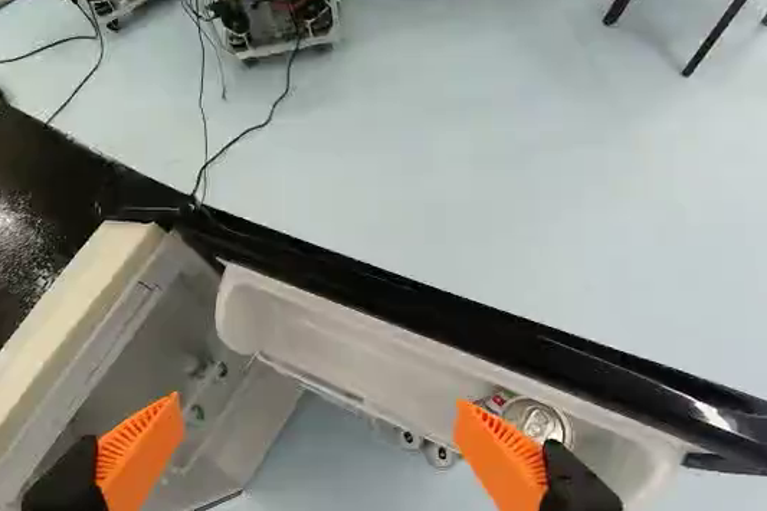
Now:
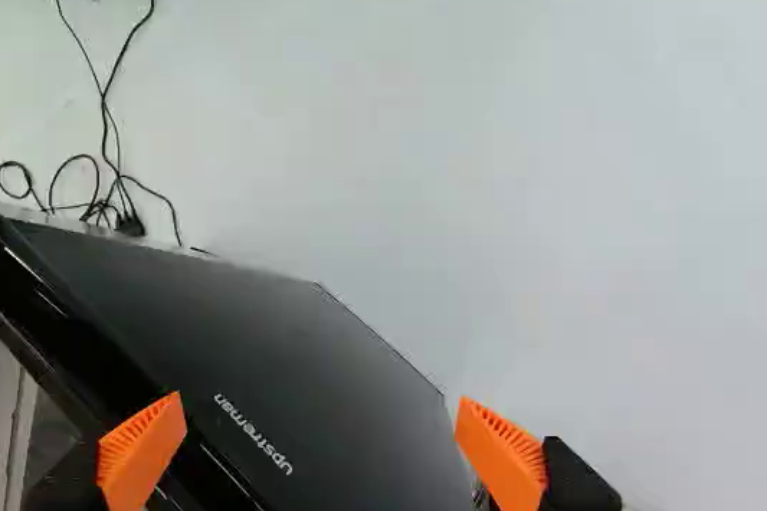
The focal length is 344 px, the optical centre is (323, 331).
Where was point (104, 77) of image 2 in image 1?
[210, 154]
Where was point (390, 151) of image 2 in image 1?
[424, 276]
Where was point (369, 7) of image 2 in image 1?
[432, 175]
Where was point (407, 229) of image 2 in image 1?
hidden
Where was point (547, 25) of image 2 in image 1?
[562, 225]
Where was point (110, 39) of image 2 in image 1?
[224, 131]
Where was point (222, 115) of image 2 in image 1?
[296, 209]
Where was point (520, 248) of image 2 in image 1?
hidden
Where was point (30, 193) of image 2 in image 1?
hidden
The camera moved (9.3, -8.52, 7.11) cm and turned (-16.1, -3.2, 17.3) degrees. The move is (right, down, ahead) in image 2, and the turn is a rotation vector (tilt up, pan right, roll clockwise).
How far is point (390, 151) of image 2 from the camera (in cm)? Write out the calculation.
Same point in image 1: (424, 276)
Lens distortion: small
Without the rotation = (424, 276) rotated by (16.1, 3.2, -17.3) degrees = (418, 133)
Parallax in x = 418 - 390 = 28 px
Pixels from centre = 418 - 323 = 95 px
Depth = (focal length * move right - pixels from centre * move ahead) / parallax = (344 * 9.3 - 95 * 7.11) / 28 = (3199.2 - 675.45) / 28 = 2523.75 / 28 = 90.1 cm
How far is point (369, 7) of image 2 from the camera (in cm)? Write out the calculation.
Same point in image 1: (432, 175)
Lens distortion: small
Without the rotation = (432, 175) rotated by (16.1, 3.2, -17.3) degrees = (399, -4)
Parallax in x = 399 - 369 = 30 px
Pixels from centre = 399 - 323 = 76 px
Depth = (focal length * move right - pixels from centre * move ahead) / parallax = (344 * 9.3 - 76 * 7.11) / 30 = (3199.2 - 540.36) / 30 = 2658.84 / 30 = 88.6 cm
